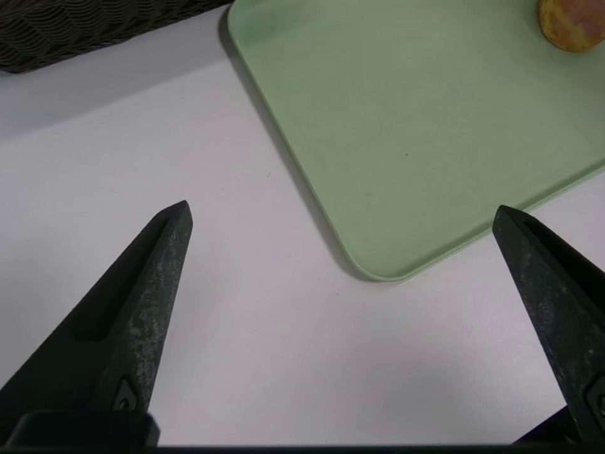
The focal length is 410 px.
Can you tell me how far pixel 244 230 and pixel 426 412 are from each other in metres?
0.19

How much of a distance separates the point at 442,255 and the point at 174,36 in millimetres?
279

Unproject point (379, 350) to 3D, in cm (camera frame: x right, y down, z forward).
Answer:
(5.7, 9.0, 29.4)

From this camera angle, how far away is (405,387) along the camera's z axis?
0.952 ft

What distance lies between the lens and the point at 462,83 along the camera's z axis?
355 millimetres

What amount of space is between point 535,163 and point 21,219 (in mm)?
406

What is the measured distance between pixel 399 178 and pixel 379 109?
6.2 centimetres

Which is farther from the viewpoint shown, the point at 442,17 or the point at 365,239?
the point at 442,17

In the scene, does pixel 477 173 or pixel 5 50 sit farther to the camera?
pixel 477 173

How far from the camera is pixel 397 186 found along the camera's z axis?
1.067ft

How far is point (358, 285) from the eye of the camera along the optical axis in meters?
0.30

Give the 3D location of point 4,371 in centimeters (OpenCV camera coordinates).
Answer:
(-19.4, 9.4, 26.4)

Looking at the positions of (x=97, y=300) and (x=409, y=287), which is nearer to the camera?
(x=97, y=300)

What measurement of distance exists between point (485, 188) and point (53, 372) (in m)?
0.33

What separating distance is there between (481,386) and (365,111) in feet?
0.76

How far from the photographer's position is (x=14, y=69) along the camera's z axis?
0.30m

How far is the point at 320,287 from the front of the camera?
301 mm

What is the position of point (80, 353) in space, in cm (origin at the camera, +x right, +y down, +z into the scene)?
(-3.8, 2.2, 7.0)

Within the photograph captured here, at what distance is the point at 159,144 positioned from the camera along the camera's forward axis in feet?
1.03

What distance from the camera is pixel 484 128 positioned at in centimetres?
34.7

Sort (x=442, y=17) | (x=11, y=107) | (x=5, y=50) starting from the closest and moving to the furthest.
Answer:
(x=5, y=50), (x=11, y=107), (x=442, y=17)

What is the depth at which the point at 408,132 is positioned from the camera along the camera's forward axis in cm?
33.8

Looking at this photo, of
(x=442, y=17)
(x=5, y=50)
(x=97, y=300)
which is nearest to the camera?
(x=97, y=300)
